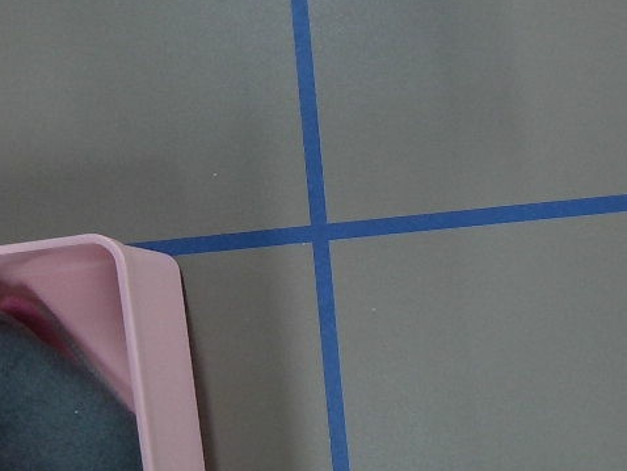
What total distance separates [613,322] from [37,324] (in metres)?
0.35

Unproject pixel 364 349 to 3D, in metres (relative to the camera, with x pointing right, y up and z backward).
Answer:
(0.030, -0.069, -0.363)

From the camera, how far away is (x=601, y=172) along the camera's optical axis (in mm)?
350

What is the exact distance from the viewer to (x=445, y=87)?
0.36 metres

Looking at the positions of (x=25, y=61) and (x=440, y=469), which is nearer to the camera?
(x=440, y=469)

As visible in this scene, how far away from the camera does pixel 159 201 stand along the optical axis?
0.38m

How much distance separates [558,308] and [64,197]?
12.06 inches

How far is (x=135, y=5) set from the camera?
0.38 meters

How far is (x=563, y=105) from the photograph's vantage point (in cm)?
35.3

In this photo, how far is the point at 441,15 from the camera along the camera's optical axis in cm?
36.1

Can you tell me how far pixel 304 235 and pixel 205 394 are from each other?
114 millimetres

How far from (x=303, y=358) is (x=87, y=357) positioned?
0.13 metres

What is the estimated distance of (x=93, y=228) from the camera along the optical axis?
381 mm

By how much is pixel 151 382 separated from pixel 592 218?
0.26 meters

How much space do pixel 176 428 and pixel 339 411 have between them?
0.10m

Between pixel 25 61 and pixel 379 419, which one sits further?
pixel 25 61

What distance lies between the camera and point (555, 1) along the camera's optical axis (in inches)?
13.93

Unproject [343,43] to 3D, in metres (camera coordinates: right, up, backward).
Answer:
(0.018, 0.115, -0.366)

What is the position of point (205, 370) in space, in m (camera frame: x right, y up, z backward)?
(-0.066, -0.082, -0.373)

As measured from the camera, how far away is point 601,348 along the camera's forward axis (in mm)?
349

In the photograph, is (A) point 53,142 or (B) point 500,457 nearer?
(B) point 500,457
